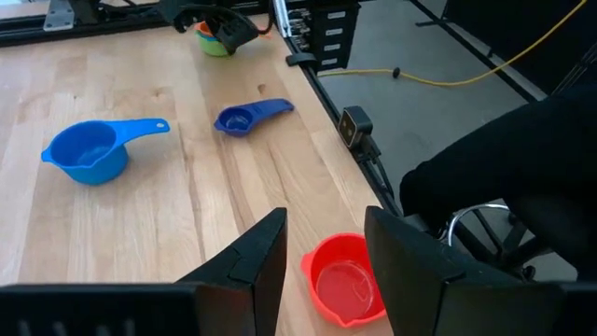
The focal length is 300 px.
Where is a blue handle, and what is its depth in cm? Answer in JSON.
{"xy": [131, 129], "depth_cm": 39.3}
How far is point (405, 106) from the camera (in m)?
1.772
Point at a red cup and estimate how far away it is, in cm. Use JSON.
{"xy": [337, 265], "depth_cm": 33.5}
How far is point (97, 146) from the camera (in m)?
0.410
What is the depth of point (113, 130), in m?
0.391
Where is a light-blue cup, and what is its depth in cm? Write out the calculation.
Pixel: (86, 149)
Opposite edges: (104, 121), (106, 181)
Apparent span = sqrt((106 - 104)^2 + (181 - 121)^2) = 60 px
Real span ≈ 8.0 cm
Depth = focal length * real span / apparent span = 300 * 8.0 / 60 = 40.0 cm
